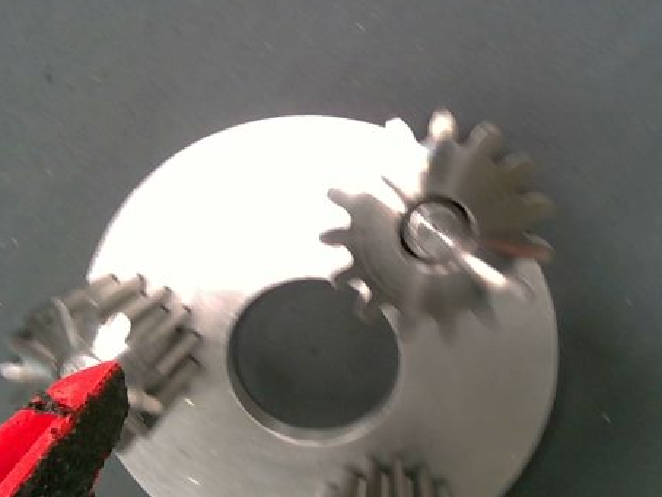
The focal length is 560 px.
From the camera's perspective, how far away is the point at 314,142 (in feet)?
0.463

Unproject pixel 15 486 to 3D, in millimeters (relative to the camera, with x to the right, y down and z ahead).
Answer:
(-37, 28, 68)

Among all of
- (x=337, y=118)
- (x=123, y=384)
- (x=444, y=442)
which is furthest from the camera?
(x=444, y=442)

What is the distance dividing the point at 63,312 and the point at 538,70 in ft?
0.428

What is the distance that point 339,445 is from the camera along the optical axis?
162 millimetres

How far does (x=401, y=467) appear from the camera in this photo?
0.161m

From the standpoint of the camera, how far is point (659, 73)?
5.44 inches

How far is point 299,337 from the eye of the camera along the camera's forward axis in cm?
16.1

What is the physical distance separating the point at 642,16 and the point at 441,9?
0.167 ft

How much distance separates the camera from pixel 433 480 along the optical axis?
16.1cm

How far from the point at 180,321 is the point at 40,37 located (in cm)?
8.3

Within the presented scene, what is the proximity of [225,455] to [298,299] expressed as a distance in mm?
51

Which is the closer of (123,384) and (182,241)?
(123,384)

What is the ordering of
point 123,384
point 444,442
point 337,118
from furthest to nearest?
point 444,442, point 337,118, point 123,384

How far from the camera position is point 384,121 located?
146 millimetres

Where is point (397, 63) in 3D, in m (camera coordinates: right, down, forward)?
(0.017, -0.048, 0.143)

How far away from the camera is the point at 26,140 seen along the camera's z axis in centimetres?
15.4

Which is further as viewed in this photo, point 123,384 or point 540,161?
point 540,161

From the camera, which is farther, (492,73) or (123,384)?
(492,73)

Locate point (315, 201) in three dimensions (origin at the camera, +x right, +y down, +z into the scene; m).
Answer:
(-0.004, -0.012, 0.144)

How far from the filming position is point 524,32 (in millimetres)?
139

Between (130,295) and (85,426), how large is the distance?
6.5cm

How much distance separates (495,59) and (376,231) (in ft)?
0.198
